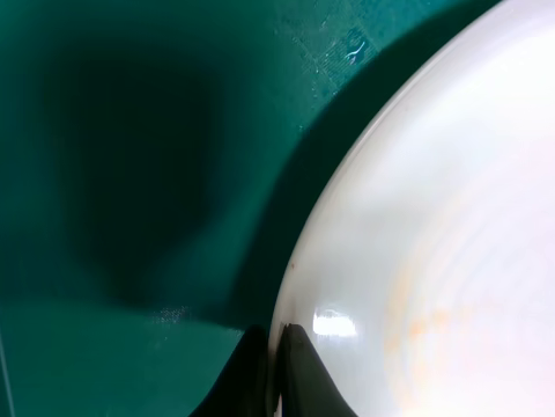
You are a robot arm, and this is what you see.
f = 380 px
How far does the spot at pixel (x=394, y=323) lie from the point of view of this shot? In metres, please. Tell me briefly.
About 0.108 meters.
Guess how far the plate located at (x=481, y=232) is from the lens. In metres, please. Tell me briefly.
Somewhere near 0.103 meters.
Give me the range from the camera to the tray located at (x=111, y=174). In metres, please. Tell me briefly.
Looks like 0.086 meters.
